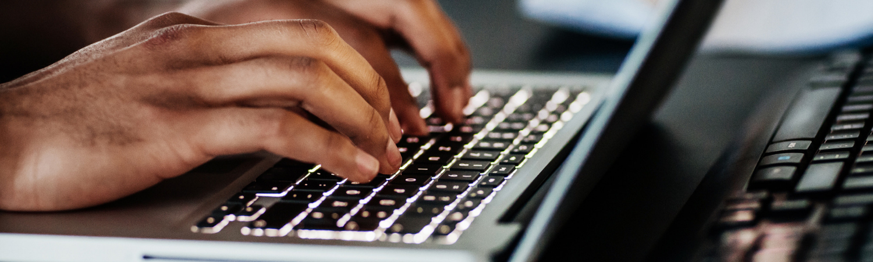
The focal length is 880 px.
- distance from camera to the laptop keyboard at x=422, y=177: 18.2 in.
